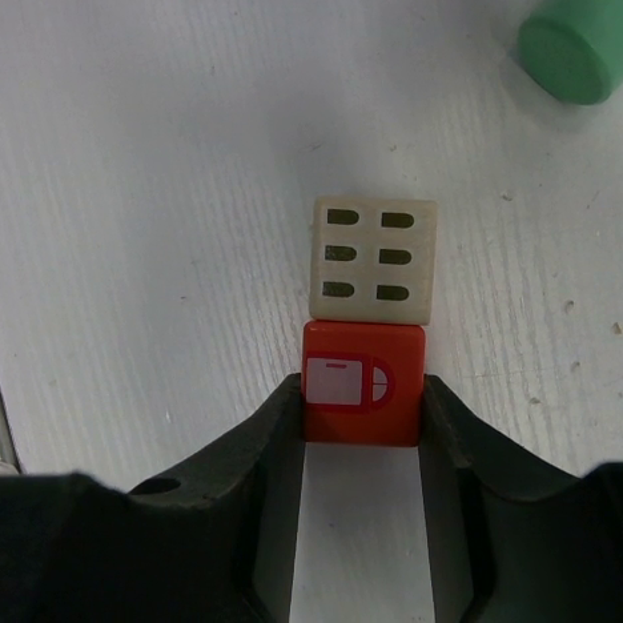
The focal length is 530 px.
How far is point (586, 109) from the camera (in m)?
0.15
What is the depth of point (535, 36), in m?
0.13
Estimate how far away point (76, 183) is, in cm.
15.3
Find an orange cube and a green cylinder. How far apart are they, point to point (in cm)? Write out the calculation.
Orange cube: at (364, 369), depth ~ 12.4 cm
Green cylinder: at (589, 36), depth ~ 11.9 cm
Gap across the image ~ 9.3 cm
Depth gap = 12.4 - 11.9 = 0.5 cm
Straight-line distance = sqrt(gap across the image**2 + depth gap**2) = sqrt(9.3**2 + 0.5**2) = 9.3 cm
